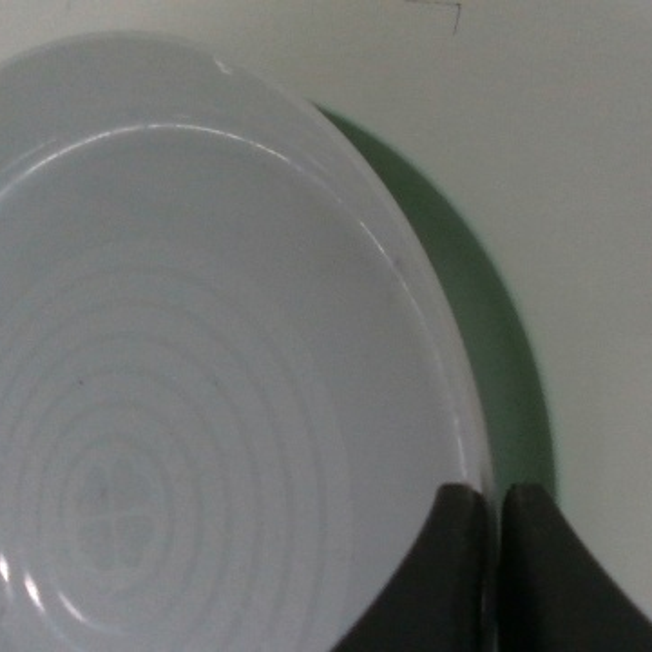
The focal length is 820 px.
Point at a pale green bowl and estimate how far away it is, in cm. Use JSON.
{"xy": [491, 345], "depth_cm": 18.2}
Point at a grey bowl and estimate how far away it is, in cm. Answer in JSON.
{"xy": [140, 399], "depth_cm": 17.8}
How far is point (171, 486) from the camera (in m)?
0.176
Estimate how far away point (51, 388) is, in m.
0.186
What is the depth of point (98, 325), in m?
0.182
